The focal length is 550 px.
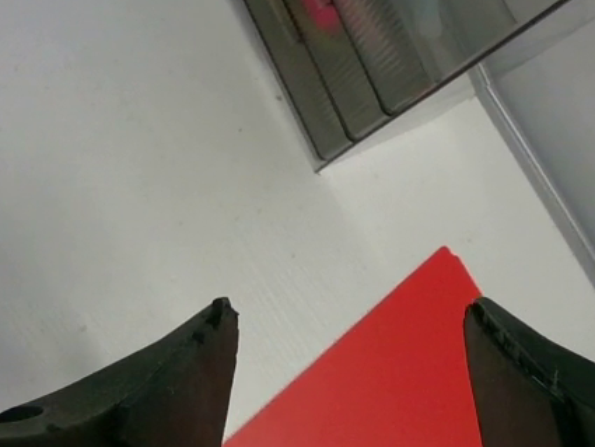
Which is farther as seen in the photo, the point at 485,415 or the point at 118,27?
the point at 118,27

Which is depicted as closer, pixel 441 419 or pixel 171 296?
pixel 171 296

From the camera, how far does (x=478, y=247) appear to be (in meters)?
0.507

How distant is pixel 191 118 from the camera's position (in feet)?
1.386

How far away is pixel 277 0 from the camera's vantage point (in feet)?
1.366

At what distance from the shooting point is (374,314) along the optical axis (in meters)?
0.445

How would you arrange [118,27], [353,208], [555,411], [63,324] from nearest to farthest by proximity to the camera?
[555,411]
[63,324]
[118,27]
[353,208]

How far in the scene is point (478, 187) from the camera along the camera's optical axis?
1.724ft

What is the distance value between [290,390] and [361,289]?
0.325 feet

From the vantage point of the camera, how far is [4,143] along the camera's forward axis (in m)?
0.369

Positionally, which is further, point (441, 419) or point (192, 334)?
point (441, 419)

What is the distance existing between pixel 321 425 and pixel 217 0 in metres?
0.343

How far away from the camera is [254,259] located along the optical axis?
41.7 cm

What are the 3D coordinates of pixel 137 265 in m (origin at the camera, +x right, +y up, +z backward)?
(-0.106, -0.028, -0.383)

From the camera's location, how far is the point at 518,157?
567 mm

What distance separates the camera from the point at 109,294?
0.372 metres

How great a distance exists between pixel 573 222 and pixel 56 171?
51.0 centimetres

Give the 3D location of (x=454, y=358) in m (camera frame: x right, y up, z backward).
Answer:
(0.136, -0.117, -0.467)

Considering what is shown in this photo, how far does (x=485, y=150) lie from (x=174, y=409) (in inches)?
19.78

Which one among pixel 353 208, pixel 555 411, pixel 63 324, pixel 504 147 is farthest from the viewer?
pixel 504 147

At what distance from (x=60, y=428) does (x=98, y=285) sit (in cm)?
31.8

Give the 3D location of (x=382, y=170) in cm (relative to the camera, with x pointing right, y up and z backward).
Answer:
(7.6, 4.7, -48.3)

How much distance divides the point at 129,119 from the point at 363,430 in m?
0.287
